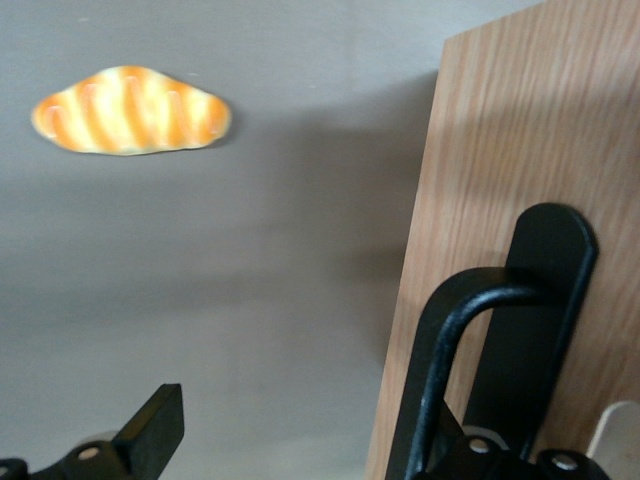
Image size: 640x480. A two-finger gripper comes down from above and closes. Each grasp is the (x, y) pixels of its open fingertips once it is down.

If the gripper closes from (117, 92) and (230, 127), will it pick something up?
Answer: No

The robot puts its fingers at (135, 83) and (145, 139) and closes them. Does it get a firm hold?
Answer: No

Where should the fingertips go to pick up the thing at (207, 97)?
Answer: [[126, 53], [149, 165]]

